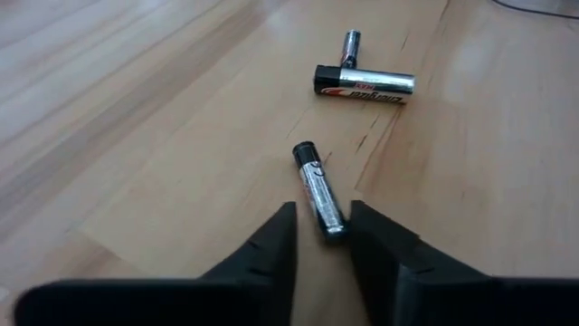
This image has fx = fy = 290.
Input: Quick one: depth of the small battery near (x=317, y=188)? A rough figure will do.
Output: 0.11 metres
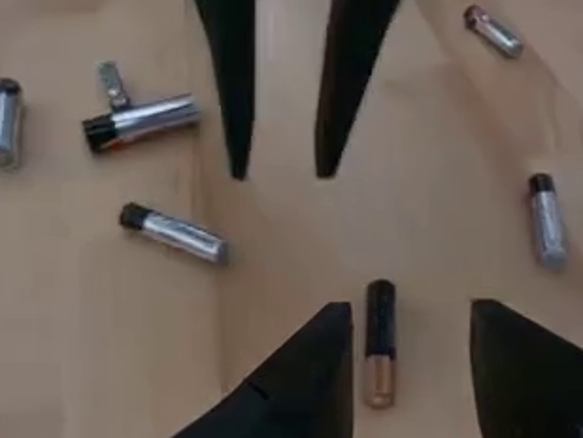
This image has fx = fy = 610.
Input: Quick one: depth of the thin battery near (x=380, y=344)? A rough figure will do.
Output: 0.20 metres
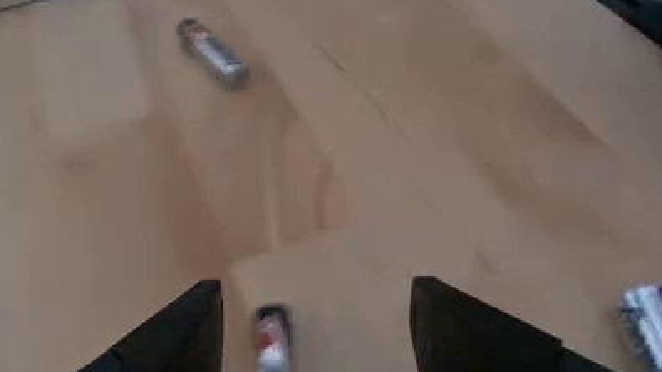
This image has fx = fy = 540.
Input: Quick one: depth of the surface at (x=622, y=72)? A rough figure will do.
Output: 0.23 metres
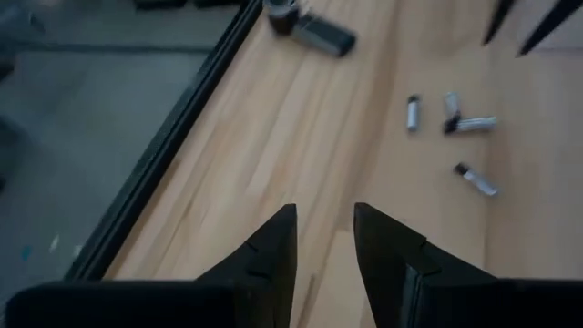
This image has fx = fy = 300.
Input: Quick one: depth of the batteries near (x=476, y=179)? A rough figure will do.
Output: 0.29 metres
